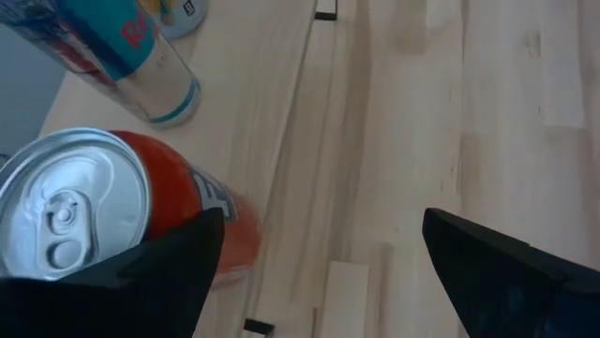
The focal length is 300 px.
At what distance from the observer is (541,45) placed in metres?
0.373

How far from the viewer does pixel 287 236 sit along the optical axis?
0.341 metres

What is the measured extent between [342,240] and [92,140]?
0.910 ft

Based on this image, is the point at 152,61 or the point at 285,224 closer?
the point at 152,61

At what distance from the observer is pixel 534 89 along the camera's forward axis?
1.177 ft

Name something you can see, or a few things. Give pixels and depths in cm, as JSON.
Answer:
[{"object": "red can", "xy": [84, 196], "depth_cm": 9.1}]

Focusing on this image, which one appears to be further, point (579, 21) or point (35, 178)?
point (579, 21)

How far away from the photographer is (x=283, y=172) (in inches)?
14.24

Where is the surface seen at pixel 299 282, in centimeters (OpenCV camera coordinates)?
(-0.3, 11.9, 32.7)

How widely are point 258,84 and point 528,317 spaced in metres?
0.208

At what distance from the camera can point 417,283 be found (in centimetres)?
31.5

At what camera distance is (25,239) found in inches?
3.64

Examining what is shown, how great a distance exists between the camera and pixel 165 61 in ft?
0.588

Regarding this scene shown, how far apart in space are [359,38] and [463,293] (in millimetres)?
381

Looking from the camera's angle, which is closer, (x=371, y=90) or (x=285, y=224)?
(x=285, y=224)

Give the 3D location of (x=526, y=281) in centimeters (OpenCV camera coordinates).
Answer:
(4.8, 2.3, 6.4)

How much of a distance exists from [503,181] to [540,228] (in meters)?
0.059

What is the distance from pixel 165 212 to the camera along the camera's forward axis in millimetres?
95
